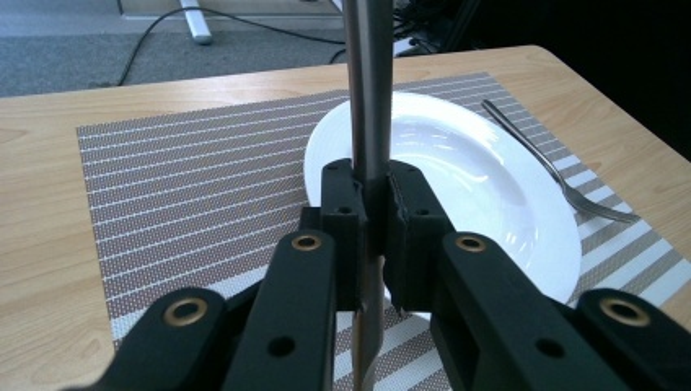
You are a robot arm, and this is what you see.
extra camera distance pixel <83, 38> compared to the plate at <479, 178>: 38 inches
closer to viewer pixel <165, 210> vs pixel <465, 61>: pixel <165, 210>
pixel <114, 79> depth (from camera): 47 inches
